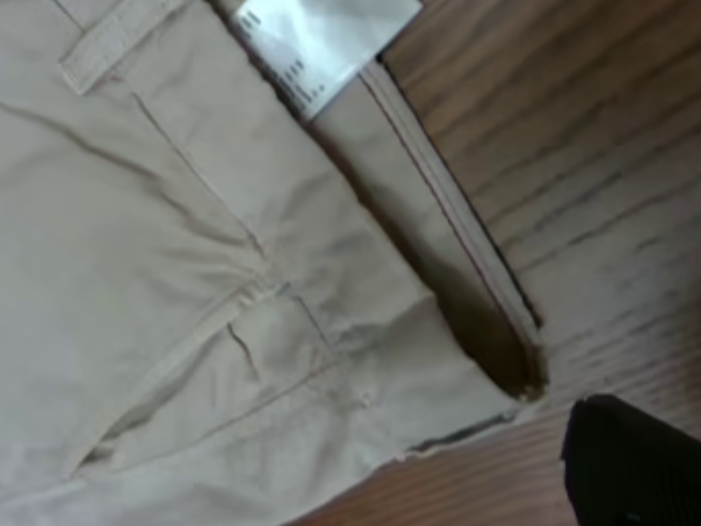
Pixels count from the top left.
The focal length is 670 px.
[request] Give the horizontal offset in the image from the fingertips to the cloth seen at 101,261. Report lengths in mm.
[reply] The lateral move that lines the hand up with the cloth seen at 101,261 is 56 millimetres to the left.
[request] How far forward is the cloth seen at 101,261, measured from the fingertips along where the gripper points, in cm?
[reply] The fingertips would draw even with the cloth seen at 101,261 after a forward move of 13.6 centimetres.
